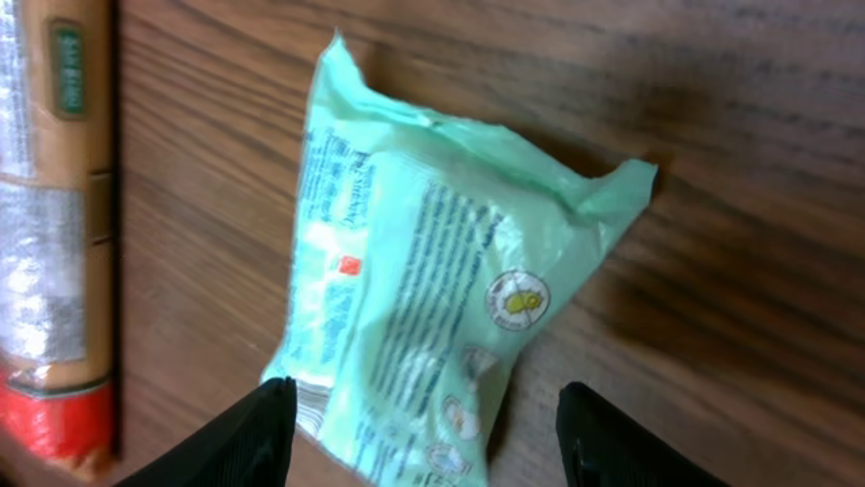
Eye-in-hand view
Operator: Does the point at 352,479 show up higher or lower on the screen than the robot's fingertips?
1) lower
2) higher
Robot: 1) lower
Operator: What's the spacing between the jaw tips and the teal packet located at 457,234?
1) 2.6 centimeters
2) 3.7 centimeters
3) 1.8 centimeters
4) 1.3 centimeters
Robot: 2) 3.7 centimeters
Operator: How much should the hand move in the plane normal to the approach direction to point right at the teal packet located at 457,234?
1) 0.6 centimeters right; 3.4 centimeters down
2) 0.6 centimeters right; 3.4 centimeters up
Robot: 2) 0.6 centimeters right; 3.4 centimeters up
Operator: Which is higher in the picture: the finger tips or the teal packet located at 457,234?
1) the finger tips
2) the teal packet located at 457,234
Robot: 2) the teal packet located at 457,234
